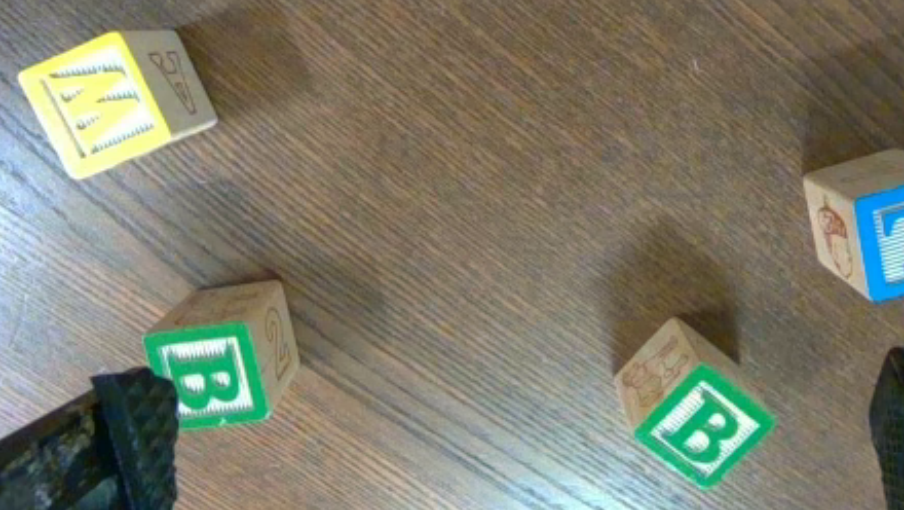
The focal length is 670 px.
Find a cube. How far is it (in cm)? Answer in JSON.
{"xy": [118, 95], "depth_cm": 16.8}
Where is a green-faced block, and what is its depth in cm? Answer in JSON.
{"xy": [701, 422], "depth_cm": 18.6}
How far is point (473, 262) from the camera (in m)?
0.209
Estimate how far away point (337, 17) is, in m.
0.194
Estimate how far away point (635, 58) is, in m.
0.196
